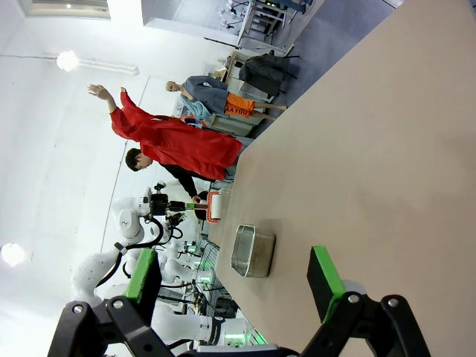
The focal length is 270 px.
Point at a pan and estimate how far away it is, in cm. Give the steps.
Position in the image: (252, 252)
Opposite edges: (248, 277), (257, 229)
Apparent span = √((257 − 248)² + (277 − 229)²) = 49 px
Real span ≈ 11.0 cm
Depth = focal length × real span / apparent span = 270 × 11.0 / 49 = 60.6 cm
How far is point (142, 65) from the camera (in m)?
4.11
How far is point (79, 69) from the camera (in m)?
4.09
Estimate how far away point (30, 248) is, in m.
3.65
